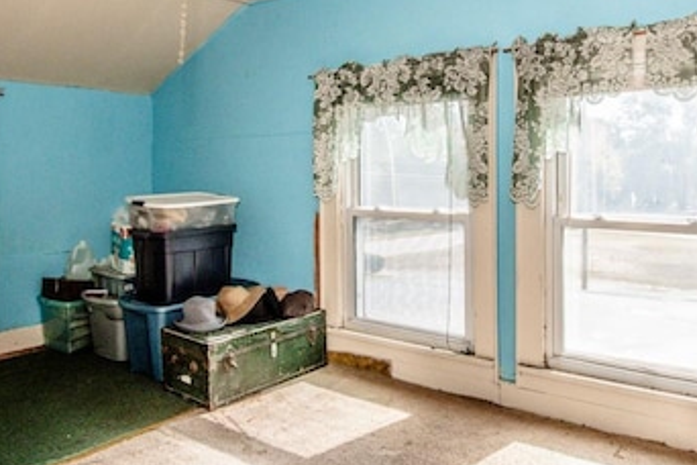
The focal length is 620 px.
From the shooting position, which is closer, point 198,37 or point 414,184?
point 414,184

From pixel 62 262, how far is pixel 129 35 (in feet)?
6.10

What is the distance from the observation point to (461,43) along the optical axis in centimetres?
354

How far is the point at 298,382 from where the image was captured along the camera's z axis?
3.98 metres

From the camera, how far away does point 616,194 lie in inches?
122

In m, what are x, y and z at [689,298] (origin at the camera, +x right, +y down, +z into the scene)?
(1.64, 0.31, 2.96)

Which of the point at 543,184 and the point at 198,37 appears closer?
the point at 543,184

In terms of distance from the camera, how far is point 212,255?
443 cm

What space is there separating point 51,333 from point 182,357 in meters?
1.70

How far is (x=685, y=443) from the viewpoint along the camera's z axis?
2.92 meters

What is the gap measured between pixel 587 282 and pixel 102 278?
3.37 metres

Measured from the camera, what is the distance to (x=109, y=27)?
4.40 metres

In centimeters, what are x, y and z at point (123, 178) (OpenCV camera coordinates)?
(-190, -47, 535)

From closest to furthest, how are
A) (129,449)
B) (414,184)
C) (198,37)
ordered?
(129,449) → (414,184) → (198,37)

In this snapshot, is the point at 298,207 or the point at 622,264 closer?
the point at 622,264

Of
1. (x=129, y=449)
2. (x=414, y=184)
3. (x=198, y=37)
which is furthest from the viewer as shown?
(x=198, y=37)

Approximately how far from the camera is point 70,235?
16.6ft

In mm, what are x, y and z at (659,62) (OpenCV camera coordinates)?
(1444, -792, 2805)

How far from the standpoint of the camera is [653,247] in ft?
9.95

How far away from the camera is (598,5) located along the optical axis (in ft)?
9.97

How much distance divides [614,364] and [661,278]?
1.65 feet

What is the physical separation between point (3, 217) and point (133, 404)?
2.00 meters

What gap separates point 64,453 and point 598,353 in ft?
8.84
